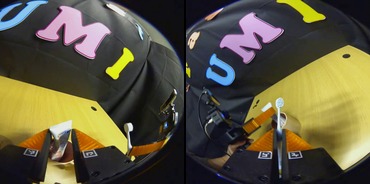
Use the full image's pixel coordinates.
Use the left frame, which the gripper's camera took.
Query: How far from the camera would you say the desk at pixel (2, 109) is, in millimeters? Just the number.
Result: 145
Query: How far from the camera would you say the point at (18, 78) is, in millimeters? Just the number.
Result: 334
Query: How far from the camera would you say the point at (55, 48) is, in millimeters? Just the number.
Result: 329
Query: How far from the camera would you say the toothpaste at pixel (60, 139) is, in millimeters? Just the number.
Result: 113
